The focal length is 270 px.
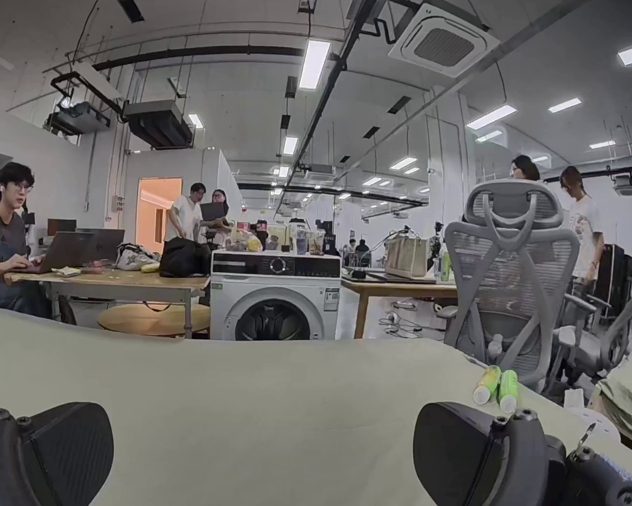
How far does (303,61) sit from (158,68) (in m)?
4.068

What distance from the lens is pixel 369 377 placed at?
621 millimetres

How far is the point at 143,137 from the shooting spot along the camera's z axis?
179.24 inches

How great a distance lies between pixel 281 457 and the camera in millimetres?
315

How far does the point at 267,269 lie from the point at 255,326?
274mm

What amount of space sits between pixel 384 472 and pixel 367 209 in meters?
8.209

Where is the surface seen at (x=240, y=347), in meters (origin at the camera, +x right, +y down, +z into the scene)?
(-0.228, 0.291, 0.771)

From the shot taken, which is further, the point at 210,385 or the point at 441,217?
the point at 441,217

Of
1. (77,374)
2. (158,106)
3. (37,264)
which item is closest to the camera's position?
(77,374)

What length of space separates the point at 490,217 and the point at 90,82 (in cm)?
494.1

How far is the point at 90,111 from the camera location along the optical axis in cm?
349.1

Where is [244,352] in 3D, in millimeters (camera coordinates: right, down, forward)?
(-205, 291, 730)

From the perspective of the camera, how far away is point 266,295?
114.2cm

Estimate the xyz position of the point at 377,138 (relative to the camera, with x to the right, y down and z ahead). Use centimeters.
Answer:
(214.9, -374.0, 838.5)

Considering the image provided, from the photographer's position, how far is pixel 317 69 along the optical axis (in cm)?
333.3

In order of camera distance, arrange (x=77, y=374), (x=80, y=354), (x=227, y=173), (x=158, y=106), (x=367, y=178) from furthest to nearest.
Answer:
(x=367, y=178), (x=227, y=173), (x=158, y=106), (x=80, y=354), (x=77, y=374)

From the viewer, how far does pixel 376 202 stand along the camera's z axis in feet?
26.826

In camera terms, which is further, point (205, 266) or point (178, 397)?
point (205, 266)

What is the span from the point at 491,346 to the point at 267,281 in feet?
3.005

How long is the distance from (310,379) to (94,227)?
607.0 centimetres

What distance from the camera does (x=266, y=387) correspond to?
53.4 centimetres

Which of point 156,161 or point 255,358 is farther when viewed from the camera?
point 156,161

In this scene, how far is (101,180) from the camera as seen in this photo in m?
4.409
